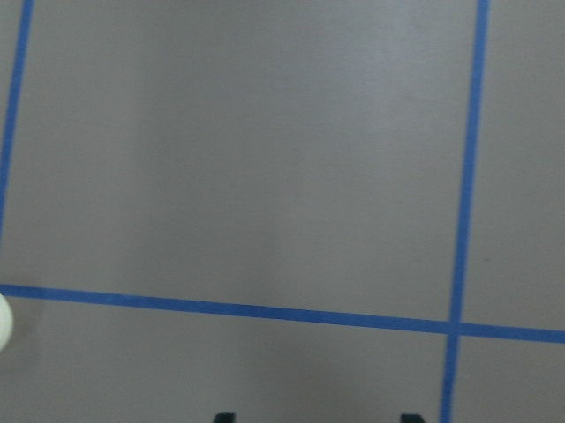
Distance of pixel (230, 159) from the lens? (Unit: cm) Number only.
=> 35.0
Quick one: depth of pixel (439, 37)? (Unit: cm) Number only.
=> 34.7
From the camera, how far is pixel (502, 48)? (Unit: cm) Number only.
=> 34.4
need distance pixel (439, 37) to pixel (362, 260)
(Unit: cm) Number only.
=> 20.1
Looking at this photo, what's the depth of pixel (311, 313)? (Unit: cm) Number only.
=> 33.9
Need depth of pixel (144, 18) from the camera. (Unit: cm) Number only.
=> 36.1
